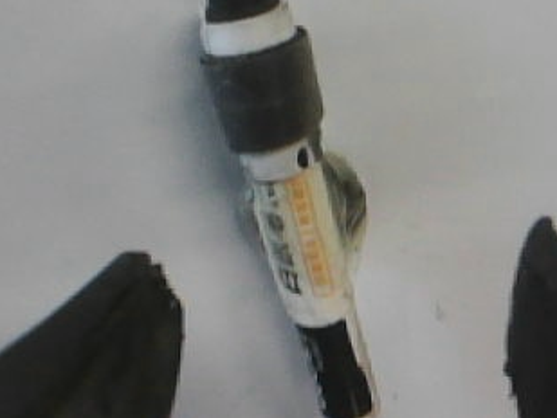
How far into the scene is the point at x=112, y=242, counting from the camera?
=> roughly 0.226 m
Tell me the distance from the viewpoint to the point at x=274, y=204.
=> roughly 0.194 m
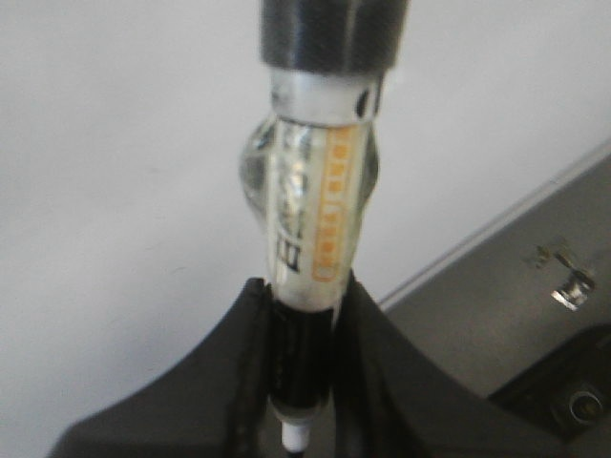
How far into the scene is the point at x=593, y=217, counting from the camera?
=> roughly 1.033 m
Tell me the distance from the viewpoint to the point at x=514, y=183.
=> roughly 0.377 m
